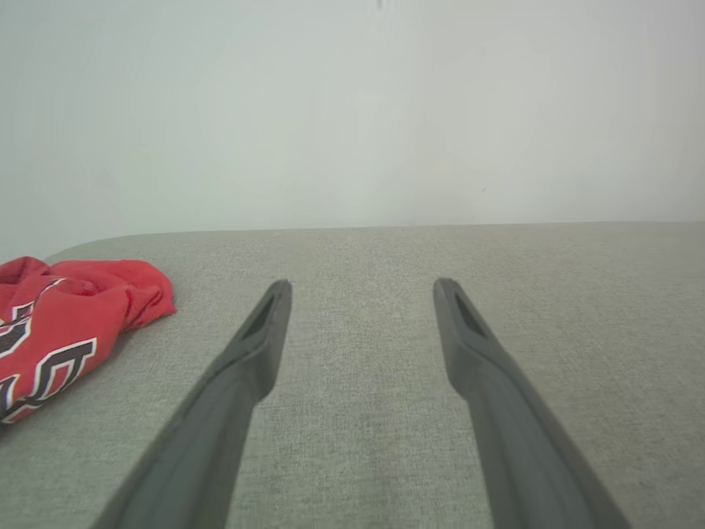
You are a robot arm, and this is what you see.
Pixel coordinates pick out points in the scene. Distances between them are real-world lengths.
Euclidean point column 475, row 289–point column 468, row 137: 13.3 in
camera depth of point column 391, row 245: 14.6 in
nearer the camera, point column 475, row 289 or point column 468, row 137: point column 475, row 289
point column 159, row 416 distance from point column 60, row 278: 6.2 in
